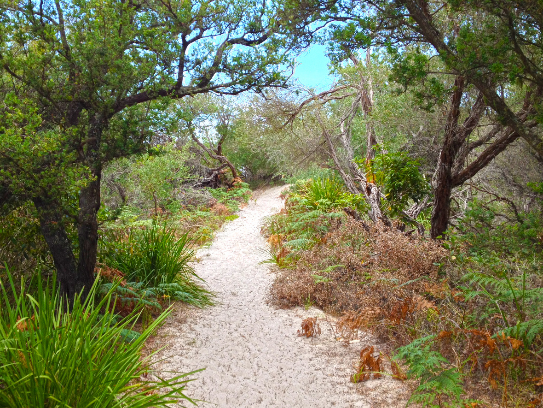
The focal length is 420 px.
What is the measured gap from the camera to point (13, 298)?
4.84 m

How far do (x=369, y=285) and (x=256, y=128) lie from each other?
688 cm

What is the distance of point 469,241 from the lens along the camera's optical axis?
199 inches

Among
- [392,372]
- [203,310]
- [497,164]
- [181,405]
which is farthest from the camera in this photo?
[497,164]

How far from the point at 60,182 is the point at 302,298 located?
3.36 meters

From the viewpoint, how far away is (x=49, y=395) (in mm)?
2484

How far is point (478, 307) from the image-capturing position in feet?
13.6

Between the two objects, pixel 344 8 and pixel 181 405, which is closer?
pixel 181 405

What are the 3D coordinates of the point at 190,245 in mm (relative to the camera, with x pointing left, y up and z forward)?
(1771, -890, 9153)

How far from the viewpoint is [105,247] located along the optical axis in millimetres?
6199

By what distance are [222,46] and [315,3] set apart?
130 cm

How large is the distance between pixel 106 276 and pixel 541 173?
7.36 m

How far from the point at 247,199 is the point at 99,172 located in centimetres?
1110

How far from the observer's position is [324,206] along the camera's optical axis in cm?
1034

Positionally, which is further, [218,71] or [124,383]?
[218,71]

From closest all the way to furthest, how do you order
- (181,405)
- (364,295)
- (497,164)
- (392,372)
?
(181,405), (392,372), (364,295), (497,164)

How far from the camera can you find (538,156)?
7.20m

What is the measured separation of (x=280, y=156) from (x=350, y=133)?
459 centimetres

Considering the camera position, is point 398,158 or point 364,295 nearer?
point 364,295

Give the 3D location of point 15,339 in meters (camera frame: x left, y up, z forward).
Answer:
(1.69, -0.89, 2.71)

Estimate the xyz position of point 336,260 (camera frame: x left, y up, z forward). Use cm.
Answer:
(-93, -81, 616)

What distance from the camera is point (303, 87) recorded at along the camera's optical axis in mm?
10127

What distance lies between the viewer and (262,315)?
18.3 feet
